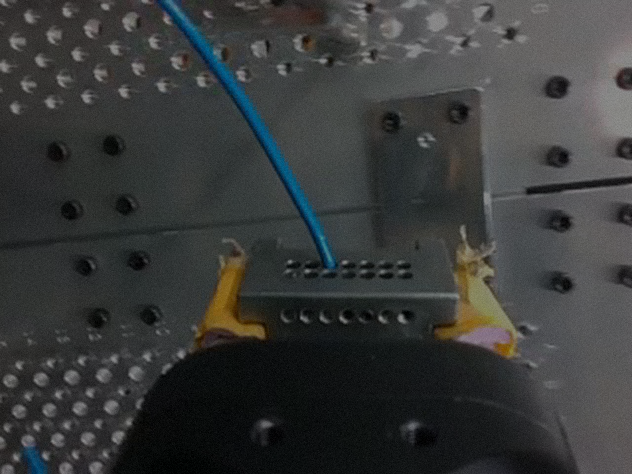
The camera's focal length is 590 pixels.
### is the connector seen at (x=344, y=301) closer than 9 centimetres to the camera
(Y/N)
N

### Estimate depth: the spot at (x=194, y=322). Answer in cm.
The camera is 32.8 centimetres from the spot at (x=194, y=322).

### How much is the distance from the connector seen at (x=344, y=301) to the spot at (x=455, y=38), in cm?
The distance is about 20.7 centimetres.

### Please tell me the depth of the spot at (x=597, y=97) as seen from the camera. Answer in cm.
27.6 centimetres, roughly.

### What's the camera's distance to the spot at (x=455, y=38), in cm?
Somewhere near 28.1 centimetres.

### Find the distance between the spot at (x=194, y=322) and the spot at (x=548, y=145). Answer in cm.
Around 20.6 centimetres, point to point.

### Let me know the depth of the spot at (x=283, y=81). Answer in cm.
Estimated at 30.6 centimetres.

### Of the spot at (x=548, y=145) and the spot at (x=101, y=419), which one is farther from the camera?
Probably the spot at (x=101, y=419).

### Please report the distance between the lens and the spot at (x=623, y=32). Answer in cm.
I'd say 26.8 centimetres.

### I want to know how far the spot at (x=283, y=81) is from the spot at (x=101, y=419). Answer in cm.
roughly 21.8 centimetres

